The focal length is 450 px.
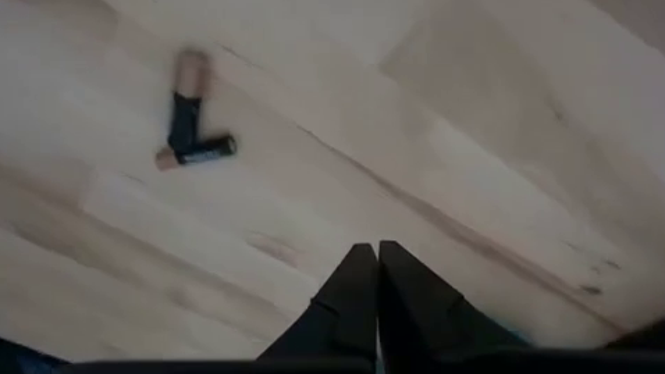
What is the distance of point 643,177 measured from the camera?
0.229m

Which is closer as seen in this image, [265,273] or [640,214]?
[640,214]

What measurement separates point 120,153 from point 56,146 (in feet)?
0.117

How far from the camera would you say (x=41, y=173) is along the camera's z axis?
253 mm

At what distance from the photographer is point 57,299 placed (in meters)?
0.334

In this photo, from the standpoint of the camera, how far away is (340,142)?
0.745ft

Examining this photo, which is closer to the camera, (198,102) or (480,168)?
(198,102)

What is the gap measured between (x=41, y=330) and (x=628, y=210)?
16.80 inches

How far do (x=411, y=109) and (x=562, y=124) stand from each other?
71 millimetres

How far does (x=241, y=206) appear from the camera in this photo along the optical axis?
0.854 feet

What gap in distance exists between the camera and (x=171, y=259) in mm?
294

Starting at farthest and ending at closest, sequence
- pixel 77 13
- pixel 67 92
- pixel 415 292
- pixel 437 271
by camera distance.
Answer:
pixel 437 271
pixel 67 92
pixel 77 13
pixel 415 292

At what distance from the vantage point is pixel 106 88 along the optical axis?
0.215 metres

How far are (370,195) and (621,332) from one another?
0.692 feet

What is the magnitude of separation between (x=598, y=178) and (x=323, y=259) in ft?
0.519

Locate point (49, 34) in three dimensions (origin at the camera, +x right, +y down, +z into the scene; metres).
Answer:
(-0.127, -0.069, 0.199)

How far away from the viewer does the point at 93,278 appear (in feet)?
1.031

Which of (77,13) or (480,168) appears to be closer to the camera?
(77,13)

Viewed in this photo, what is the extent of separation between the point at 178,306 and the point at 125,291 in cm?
3.9

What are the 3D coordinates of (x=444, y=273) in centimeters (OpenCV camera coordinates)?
(7.0, 5.4, 28.6)

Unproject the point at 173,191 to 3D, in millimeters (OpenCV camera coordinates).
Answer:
(-90, 2, 256)

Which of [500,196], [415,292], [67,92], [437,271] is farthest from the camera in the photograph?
[437,271]

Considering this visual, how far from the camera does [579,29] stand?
7.27 inches
